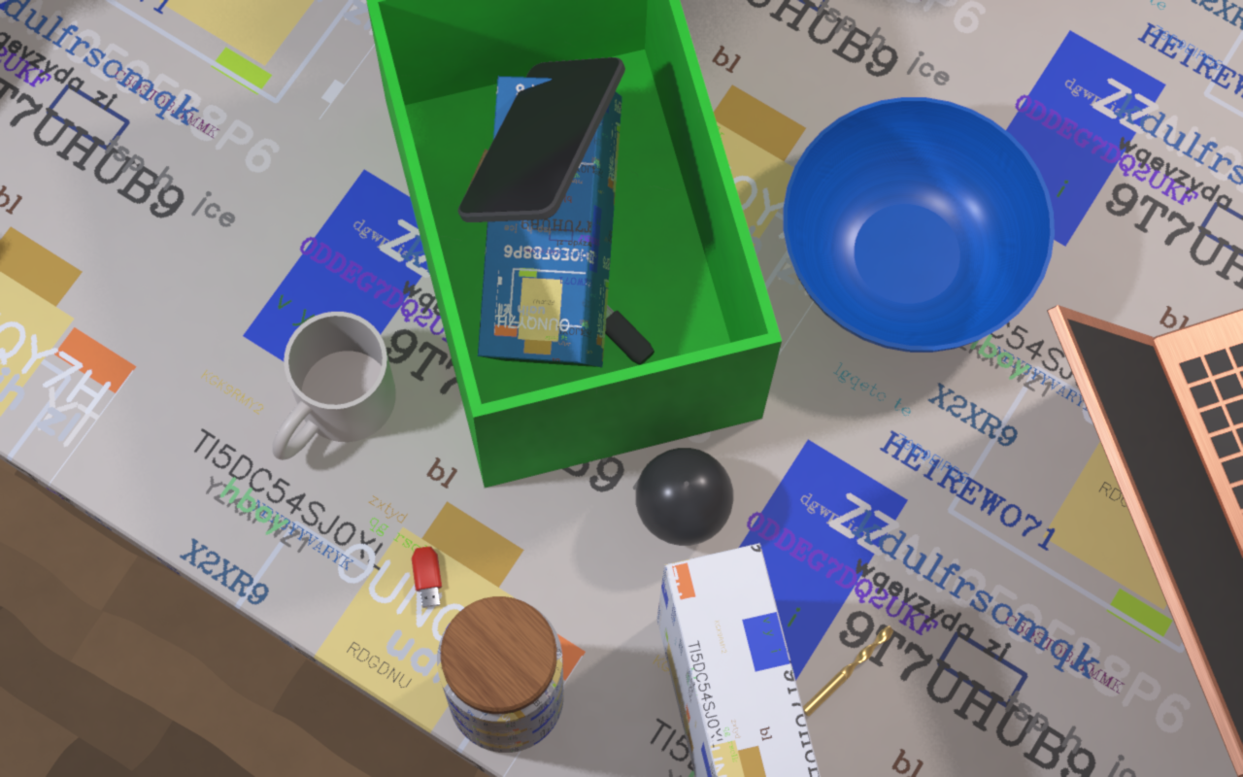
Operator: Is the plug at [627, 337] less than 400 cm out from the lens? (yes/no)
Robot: yes
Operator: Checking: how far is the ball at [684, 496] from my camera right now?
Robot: about 155 cm
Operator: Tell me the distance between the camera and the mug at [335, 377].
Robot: about 164 cm
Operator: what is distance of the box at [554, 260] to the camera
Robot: about 157 cm
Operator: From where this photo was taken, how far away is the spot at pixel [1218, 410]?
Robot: about 163 cm
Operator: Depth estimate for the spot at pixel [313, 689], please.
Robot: about 219 cm
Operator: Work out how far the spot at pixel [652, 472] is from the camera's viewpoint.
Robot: about 157 cm
